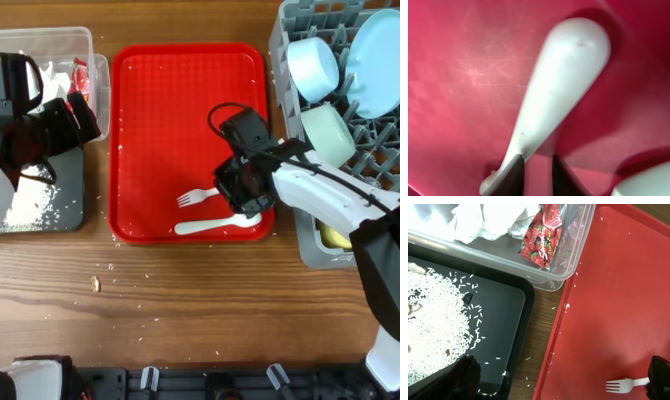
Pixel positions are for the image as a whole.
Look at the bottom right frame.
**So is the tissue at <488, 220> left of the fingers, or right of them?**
left

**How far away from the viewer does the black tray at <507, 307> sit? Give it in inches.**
10.6

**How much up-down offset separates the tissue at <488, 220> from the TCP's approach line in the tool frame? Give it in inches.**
2.7 up

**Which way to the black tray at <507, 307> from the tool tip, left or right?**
left

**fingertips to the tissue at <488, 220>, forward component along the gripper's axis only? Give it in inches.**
7.5

